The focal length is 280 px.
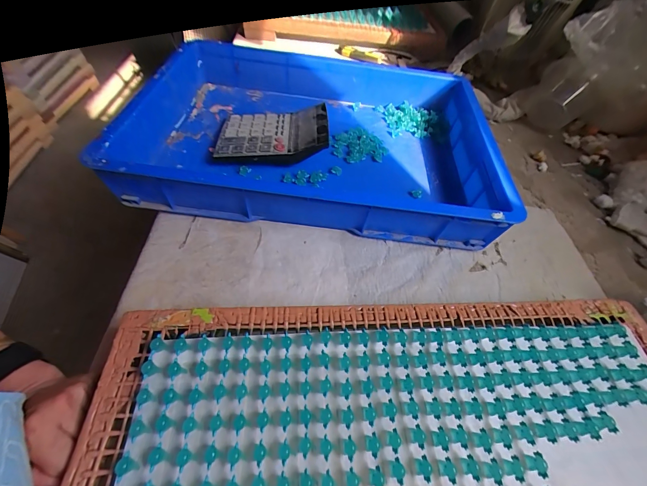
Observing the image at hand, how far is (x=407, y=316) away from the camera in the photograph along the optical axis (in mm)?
326

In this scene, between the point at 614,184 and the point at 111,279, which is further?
the point at 111,279

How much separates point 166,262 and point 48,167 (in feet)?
4.912

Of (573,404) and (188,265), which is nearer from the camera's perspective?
(573,404)

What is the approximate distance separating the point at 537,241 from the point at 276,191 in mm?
453

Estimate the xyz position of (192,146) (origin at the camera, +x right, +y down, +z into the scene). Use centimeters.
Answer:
(-24.5, -17.9, 52.5)

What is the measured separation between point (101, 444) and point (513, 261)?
1.841 feet

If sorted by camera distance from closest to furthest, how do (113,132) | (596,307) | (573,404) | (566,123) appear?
(573,404) → (596,307) → (113,132) → (566,123)

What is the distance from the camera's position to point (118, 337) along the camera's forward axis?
28.6 cm

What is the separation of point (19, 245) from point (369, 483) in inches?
58.32

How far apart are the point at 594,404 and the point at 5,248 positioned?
64.20 inches

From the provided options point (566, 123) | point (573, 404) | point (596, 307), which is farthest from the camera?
point (566, 123)

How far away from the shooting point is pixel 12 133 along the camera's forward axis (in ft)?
3.980

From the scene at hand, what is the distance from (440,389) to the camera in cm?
29.0

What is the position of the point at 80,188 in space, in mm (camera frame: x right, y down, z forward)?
(-1143, -254, 1324)

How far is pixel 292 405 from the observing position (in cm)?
27.6

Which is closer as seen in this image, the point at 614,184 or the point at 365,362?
the point at 365,362

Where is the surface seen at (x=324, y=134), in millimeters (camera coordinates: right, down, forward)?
(2, -183, 476)

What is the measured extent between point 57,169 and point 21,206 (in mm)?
226

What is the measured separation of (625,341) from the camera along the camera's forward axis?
316mm

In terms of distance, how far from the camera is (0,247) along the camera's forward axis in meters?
1.032

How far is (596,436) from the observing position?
268 mm

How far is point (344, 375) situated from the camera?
0.292 m
